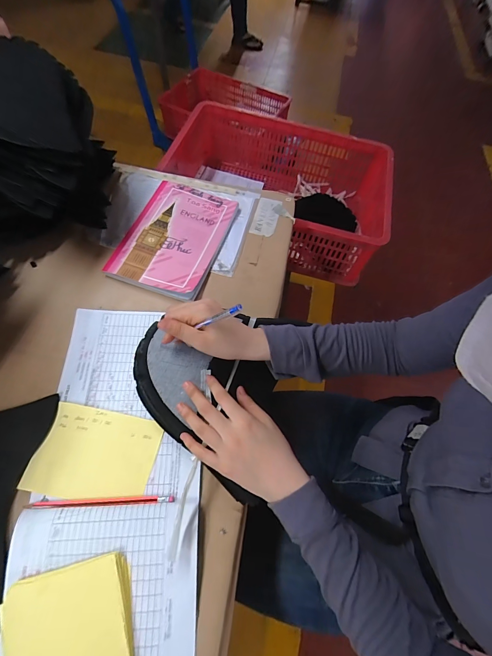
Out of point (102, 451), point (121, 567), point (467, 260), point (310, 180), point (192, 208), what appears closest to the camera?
point (121, 567)

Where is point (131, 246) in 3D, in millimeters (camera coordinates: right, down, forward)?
(-205, -146, 534)

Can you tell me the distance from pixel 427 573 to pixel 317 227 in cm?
63.5

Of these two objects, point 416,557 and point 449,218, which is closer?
point 416,557

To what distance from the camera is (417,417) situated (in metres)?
0.460

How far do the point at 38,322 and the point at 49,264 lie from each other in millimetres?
114

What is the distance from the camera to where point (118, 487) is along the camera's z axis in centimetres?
37.9

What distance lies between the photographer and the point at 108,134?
168.8 centimetres

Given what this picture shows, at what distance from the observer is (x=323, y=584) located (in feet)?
0.993

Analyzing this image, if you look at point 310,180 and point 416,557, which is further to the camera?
point 310,180

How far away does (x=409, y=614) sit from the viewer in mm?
290

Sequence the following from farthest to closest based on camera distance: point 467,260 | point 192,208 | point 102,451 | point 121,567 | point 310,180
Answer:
1. point 467,260
2. point 310,180
3. point 192,208
4. point 102,451
5. point 121,567

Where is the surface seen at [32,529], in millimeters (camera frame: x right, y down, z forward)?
(-249, 235, 346)

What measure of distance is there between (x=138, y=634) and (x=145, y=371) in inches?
11.12

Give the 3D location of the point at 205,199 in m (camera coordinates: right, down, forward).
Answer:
(-0.081, -0.259, 0.597)

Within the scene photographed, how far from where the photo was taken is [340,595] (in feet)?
0.969

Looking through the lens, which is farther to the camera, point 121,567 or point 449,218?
point 449,218

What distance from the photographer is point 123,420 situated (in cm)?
41.6

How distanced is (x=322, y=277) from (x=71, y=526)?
75.7cm

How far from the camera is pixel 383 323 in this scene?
17.32 inches

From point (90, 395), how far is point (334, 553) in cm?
36.3

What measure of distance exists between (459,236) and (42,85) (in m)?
2.032

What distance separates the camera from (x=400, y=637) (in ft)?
0.897
